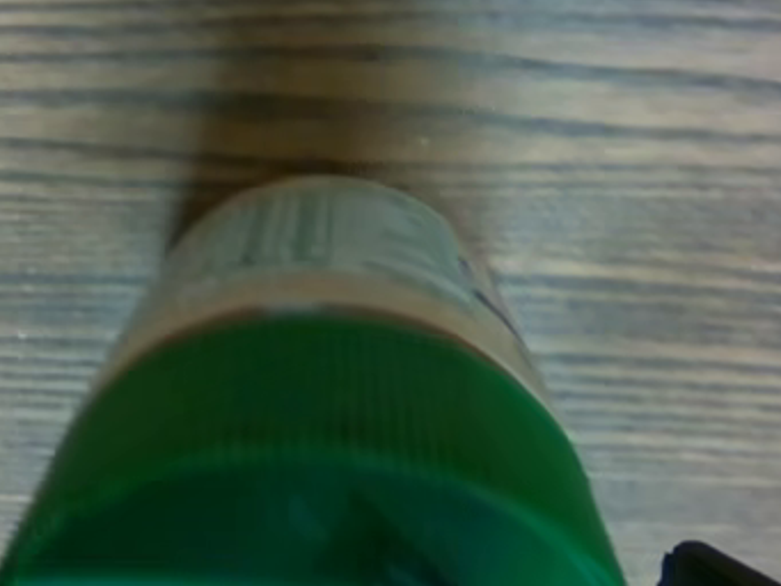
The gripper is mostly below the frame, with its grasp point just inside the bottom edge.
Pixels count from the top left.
| distance from fingertips to the green-labelled jar | 3.4 cm |
